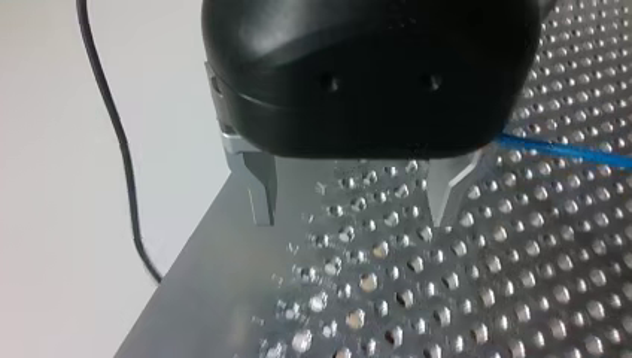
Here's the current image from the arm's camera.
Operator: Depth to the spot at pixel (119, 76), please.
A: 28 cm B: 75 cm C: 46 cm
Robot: A
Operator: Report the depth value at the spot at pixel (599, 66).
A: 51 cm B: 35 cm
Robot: B
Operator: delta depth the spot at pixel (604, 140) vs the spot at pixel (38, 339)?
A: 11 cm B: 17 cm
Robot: A
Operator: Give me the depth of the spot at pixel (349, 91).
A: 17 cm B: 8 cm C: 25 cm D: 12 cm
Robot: B
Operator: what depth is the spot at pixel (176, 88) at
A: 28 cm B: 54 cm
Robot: A
